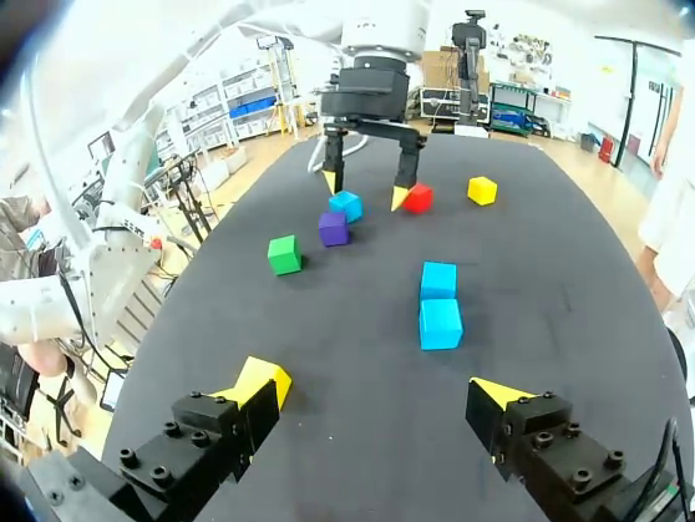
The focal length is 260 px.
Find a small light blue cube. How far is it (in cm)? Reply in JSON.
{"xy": [344, 202], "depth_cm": 32.0}
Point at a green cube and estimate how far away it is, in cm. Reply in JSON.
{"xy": [283, 249], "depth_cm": 26.5}
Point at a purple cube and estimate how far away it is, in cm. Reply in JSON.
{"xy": [333, 229], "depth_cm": 29.1}
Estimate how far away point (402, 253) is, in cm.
29.2
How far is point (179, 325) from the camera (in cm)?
24.1
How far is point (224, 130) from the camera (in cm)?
299.6
